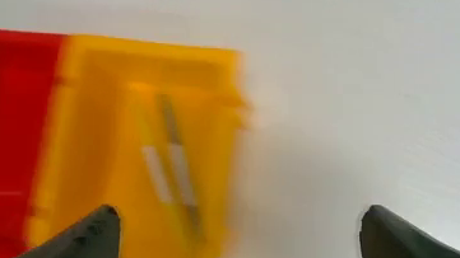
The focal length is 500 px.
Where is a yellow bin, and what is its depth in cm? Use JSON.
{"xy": [106, 118], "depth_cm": 39.9}
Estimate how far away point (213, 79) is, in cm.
36.1
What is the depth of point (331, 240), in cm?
36.3
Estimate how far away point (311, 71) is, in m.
0.387
